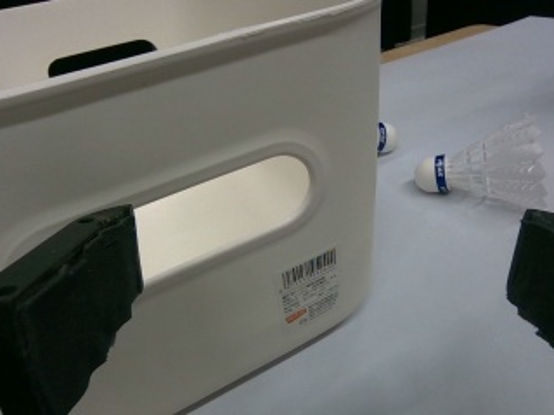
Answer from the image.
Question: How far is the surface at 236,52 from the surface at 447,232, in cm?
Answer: 18.8 cm

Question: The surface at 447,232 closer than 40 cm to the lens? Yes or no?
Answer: yes

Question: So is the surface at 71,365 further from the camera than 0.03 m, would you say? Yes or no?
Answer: yes

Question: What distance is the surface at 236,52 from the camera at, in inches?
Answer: 3.9 in

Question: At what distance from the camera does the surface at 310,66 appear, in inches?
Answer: 4.4 in

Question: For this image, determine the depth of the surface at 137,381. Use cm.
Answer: 14.0 cm

